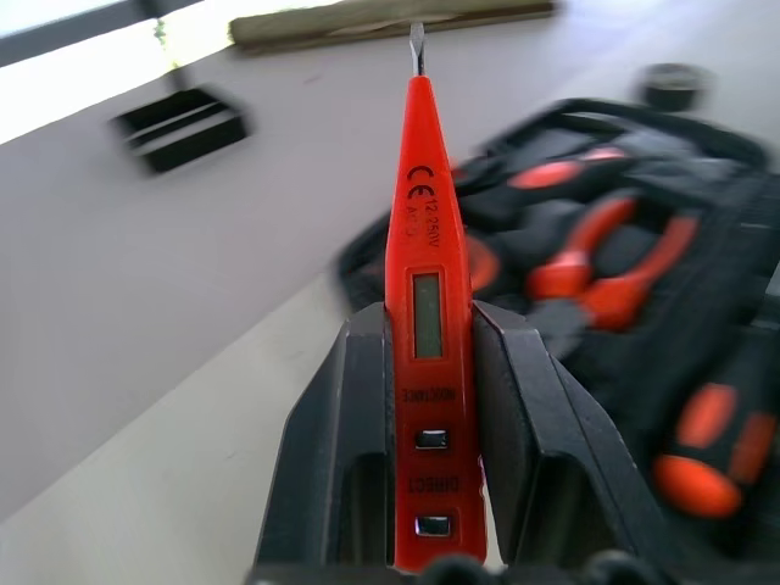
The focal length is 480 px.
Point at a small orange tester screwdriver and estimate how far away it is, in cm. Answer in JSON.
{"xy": [440, 506], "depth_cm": 8.2}
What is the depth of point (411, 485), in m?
0.082
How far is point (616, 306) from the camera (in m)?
0.195
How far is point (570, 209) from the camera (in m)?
0.244
